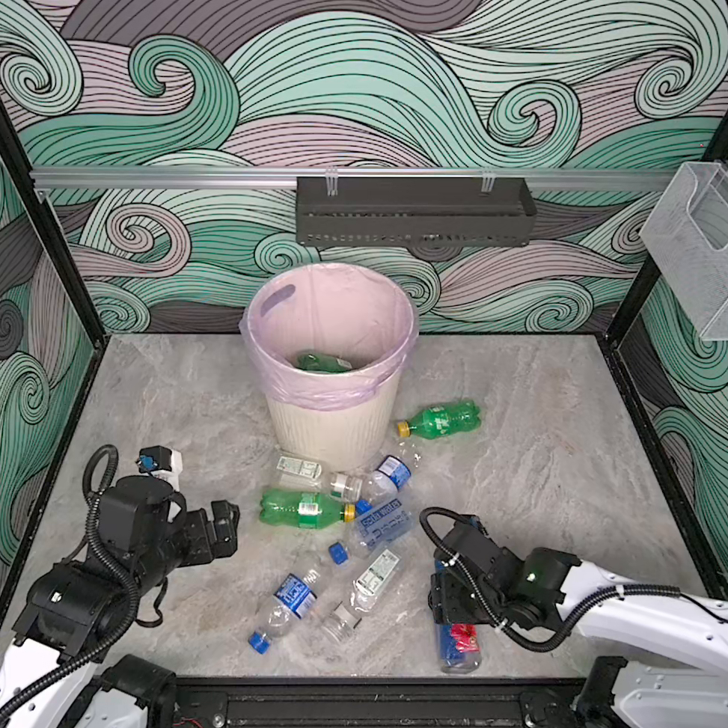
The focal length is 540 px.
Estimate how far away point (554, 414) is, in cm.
110.7
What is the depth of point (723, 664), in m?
0.461
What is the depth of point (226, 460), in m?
1.028
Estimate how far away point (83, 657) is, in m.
0.449
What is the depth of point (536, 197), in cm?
101.9
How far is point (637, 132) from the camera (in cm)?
92.6
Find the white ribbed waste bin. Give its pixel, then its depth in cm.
(347, 436), 91.5 cm
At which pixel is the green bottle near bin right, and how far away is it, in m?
(461, 417), 1.033 m
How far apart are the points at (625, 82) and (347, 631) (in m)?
0.953
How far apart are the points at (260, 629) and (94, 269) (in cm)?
79.6
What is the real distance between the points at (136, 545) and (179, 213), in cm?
71.0
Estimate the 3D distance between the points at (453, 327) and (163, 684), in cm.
91.8
